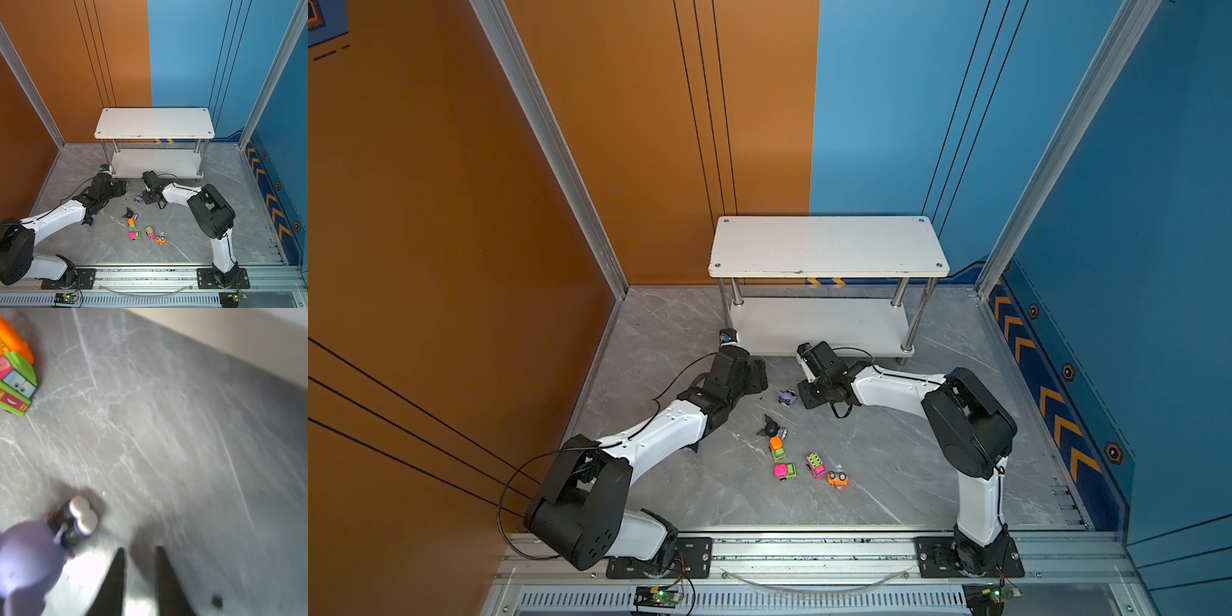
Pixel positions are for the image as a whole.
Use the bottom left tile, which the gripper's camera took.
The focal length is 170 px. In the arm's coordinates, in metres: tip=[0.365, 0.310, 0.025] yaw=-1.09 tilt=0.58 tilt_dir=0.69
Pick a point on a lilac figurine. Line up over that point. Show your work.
Lilac figurine: pixel (24, 561)
Where the gripper would land: (140, 548)
Gap right in the image: about -0.048 m
Gap up in the image: about 0.005 m (as if seen from straight overhead; perspective puts the point's pixel below the landing spot)
Image right, in the arm's axes = (cos(yaw), sin(yaw)) = (cos(-1.09), sin(-1.09)) = (0.462, -0.887)
Image up, in the arm's axes = (-sin(yaw), cos(yaw)) = (0.887, 0.462)
Move = gap right * image right + gap up * image up = -0.048 * (0.462, -0.887) + 0.005 * (0.887, 0.462) = (-0.018, 0.045) m
New position = tip + move = (0.365, 0.310) + (-0.018, 0.045) = (0.347, 0.355) m
Length of the move = sqrt((-0.018)^2 + 0.045^2) = 0.048 m
Already lined up (within 0.02 m)? 0.048 >= 0.02, so no
